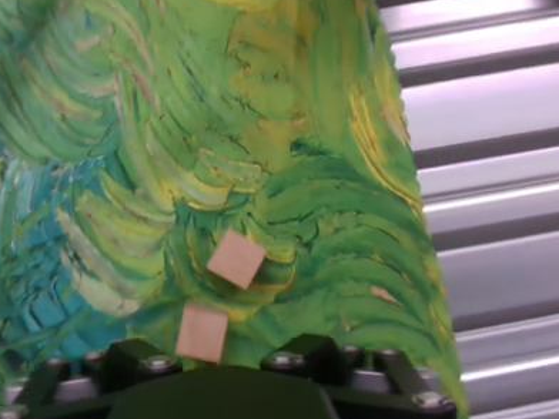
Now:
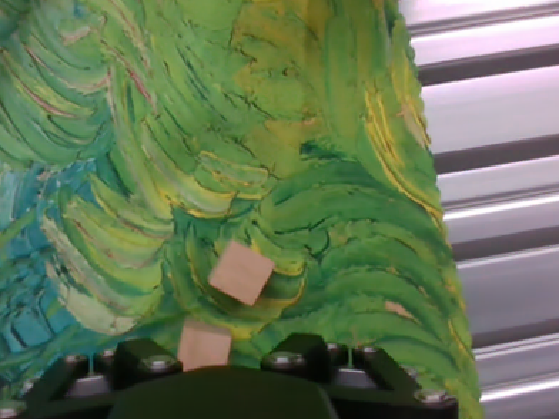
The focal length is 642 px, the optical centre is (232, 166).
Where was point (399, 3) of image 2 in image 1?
[381, 12]
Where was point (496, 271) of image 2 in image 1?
[475, 259]
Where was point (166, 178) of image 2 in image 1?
[168, 174]
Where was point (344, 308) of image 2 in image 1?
[333, 293]
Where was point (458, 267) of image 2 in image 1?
[438, 255]
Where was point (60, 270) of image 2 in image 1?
[73, 257]
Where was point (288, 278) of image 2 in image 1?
[281, 265]
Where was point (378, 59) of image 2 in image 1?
[362, 63]
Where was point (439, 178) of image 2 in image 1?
[419, 173]
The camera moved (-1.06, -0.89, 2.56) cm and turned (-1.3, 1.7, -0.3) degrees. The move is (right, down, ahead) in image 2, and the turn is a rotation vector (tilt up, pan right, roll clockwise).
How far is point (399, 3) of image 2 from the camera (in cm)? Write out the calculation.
Match in image 1: (381, 12)
Lens distortion: small
With the camera's turn undone = (381, 12) rotated by (1.3, -1.7, 0.3) degrees = (363, -2)
Parallax in x = 363 − 399 = -36 px
Pixels from centre = 363 − 232 = 131 px
Depth = (focal length × move right − pixels from centre × move ahead) / parallax = (642 × (-1.06) − 131 × 2.56) / (-36) = (-680.52 − 335.36) / (-36) = -1015.88 / (-36) = 28.2 cm
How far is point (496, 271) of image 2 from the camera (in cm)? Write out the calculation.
Match in image 1: (475, 259)
Lens distortion: small
With the camera's turn undone = (475, 259) rotated by (1.3, -1.7, 0.3) degrees = (452, 244)
Parallax in x = 452 − 496 = -44 px
Pixels from centre = 452 − 232 = 220 px
Depth = (focal length × move right − pixels from centre × move ahead) / parallax = (642 × (-1.06) − 220 × 2.56) / (-44) = (-680.52 − 563.2) / (-44) = -1243.72 / (-44) = 28.3 cm
